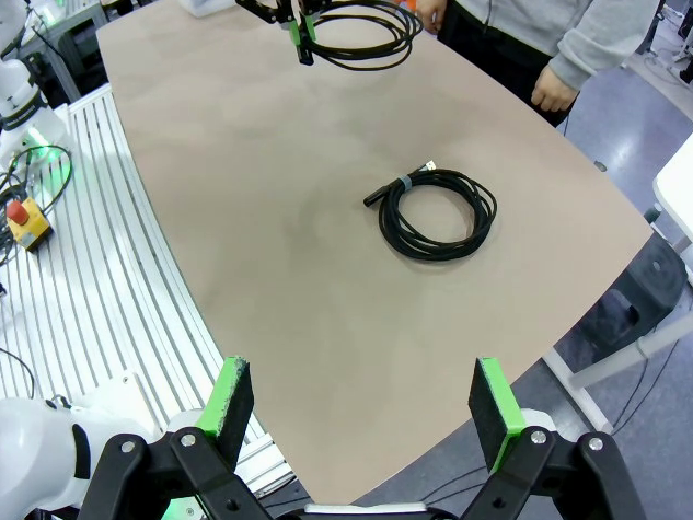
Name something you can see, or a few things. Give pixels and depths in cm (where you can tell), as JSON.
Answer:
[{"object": "red stop button", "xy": [24, 217], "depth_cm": 57.9}, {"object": "cable", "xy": [439, 210]}]

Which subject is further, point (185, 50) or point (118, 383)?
point (185, 50)

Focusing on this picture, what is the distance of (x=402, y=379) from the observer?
0.38 meters

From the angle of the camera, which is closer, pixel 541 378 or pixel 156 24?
pixel 156 24

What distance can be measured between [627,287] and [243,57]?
47.67 inches

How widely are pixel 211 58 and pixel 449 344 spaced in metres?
0.65

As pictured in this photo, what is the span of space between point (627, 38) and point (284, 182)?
0.69m

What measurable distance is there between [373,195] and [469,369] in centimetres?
23.2

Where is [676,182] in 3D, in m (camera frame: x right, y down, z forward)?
(0.620, -0.152, 0.550)

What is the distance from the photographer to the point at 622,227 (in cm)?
48.1

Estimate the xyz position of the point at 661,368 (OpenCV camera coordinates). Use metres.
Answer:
(1.301, 0.437, 1.217)

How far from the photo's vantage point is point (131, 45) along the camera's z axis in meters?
0.72

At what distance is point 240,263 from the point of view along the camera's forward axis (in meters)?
0.45

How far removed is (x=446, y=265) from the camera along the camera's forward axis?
0.45m

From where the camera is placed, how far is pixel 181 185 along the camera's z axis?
19.87 inches

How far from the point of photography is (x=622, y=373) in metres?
1.22

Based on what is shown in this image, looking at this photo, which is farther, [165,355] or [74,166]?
[74,166]

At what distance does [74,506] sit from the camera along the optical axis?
29.4 cm
